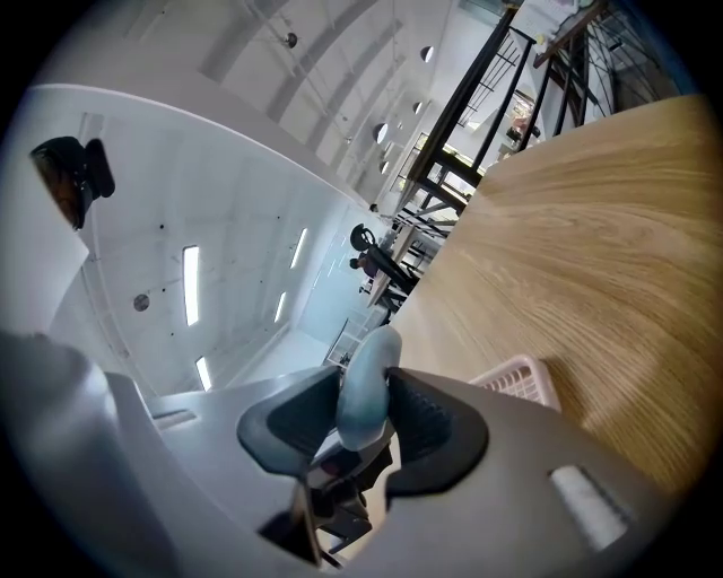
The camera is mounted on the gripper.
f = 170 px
[INFO] pixel (302, 177) distance to camera: 4.06 m
[INFO] range to pixel (328, 313): 5.90 m
[INFO] camera range to pixel (250, 191): 2.83 m
